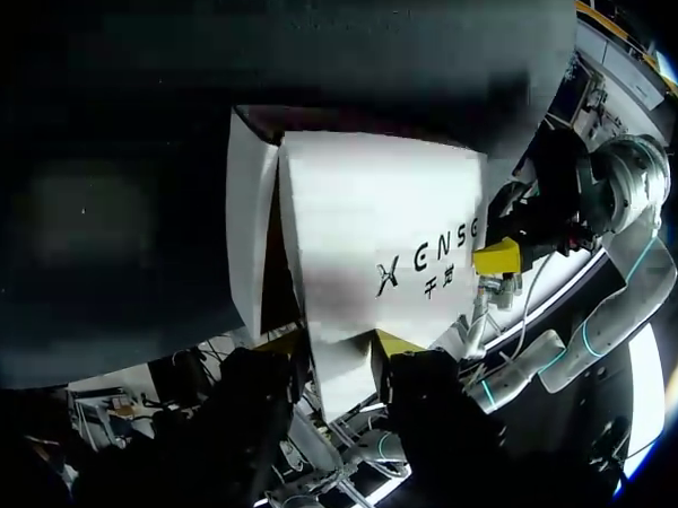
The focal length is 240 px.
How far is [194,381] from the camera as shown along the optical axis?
1.03m

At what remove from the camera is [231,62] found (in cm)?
6.1

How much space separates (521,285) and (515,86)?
7.338 feet

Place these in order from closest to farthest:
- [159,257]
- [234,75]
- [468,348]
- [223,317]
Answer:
1. [234,75]
2. [159,257]
3. [223,317]
4. [468,348]

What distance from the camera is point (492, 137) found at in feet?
0.81

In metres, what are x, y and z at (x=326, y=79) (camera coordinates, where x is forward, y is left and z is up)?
(0.090, 0.006, 0.081)

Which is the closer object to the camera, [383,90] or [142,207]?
[142,207]

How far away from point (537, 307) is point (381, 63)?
5544 millimetres

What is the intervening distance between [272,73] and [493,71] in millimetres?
213

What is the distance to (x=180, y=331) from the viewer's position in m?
0.16

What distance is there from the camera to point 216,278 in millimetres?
149

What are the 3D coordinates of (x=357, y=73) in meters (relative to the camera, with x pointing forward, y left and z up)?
(0.095, -0.009, 0.090)

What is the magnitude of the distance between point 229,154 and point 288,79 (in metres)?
0.04

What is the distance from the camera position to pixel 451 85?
13.4cm

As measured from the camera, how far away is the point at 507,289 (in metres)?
1.17

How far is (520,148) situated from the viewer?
0.39 meters

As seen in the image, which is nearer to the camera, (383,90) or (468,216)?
(383,90)
